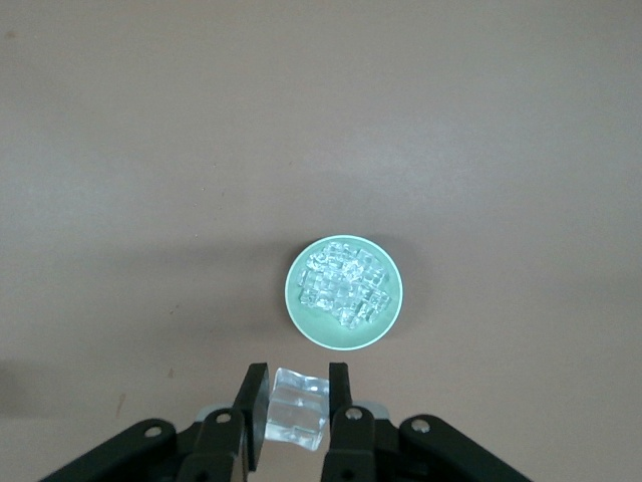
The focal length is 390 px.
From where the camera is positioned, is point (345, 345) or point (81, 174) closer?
point (345, 345)

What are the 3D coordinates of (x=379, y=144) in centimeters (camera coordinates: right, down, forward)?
(6.9, -12.1, 47.8)

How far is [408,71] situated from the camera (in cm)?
46.7

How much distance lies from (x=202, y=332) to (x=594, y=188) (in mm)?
528

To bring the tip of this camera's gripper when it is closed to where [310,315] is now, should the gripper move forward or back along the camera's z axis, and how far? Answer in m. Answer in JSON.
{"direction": "forward", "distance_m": 0.307}

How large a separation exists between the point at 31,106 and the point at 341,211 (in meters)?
0.417

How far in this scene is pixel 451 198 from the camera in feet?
1.576

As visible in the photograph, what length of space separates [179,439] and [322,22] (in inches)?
18.88

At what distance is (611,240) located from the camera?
0.477 metres

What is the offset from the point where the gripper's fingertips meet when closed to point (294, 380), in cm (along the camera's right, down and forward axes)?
(-0.2, 0.1, 0.7)

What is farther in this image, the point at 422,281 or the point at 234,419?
the point at 422,281

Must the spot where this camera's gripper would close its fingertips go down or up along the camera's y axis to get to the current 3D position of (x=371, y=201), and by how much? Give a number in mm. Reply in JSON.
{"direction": "up", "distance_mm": 111}

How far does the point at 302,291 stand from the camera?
1.543ft

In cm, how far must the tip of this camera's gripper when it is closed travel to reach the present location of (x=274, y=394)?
1.4

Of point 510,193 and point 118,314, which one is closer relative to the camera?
point 510,193

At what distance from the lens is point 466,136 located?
0.472m

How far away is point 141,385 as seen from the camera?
20.59 inches

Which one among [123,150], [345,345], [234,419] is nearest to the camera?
[234,419]

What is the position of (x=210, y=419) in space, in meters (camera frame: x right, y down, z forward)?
(-0.034, 0.053, 0.116)

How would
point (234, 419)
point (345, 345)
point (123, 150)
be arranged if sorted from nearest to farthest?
point (234, 419), point (345, 345), point (123, 150)

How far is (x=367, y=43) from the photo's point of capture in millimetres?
466

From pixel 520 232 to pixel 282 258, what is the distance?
0.300m

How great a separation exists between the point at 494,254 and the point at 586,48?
265mm

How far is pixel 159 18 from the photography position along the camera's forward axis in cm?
47.3

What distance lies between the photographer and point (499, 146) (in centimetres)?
47.2

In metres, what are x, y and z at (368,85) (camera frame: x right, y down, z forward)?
(0.055, -0.191, 0.471)

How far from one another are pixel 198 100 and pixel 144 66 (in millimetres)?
79
